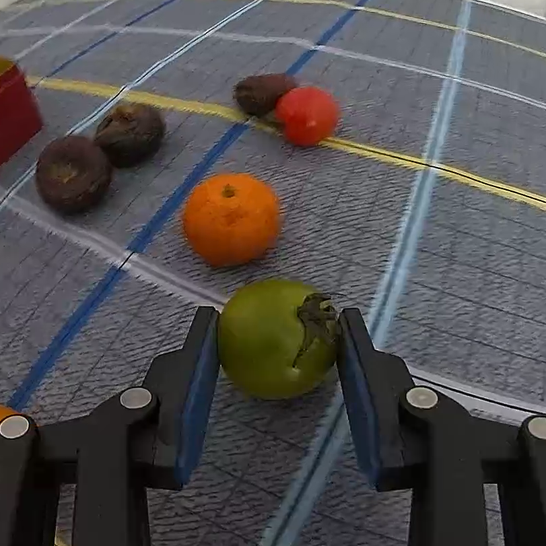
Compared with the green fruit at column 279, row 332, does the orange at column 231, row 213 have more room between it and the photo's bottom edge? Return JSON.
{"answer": "yes"}

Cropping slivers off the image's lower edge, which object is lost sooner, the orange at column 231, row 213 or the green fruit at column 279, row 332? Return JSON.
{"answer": "the green fruit"}

